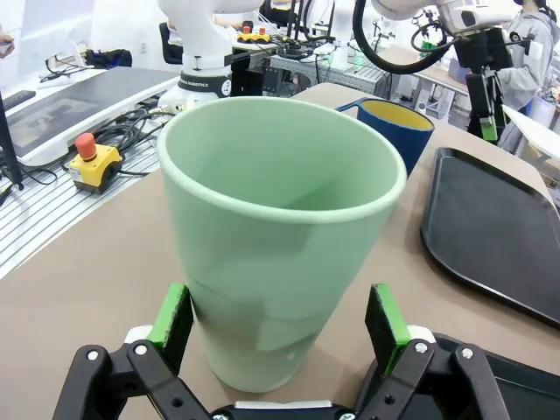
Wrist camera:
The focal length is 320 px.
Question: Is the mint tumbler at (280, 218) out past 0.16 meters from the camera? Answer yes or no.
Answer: No.

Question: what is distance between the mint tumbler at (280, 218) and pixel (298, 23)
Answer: 2.237 meters.

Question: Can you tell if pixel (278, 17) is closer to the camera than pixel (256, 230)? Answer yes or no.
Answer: No.

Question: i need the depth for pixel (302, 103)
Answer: 0.140 meters.

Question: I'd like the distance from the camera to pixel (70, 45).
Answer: 0.835 meters.

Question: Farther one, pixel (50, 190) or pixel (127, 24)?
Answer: Pixel (127, 24).

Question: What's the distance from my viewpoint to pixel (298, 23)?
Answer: 1.872 meters.

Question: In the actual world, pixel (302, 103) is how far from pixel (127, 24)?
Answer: 2.894 meters.

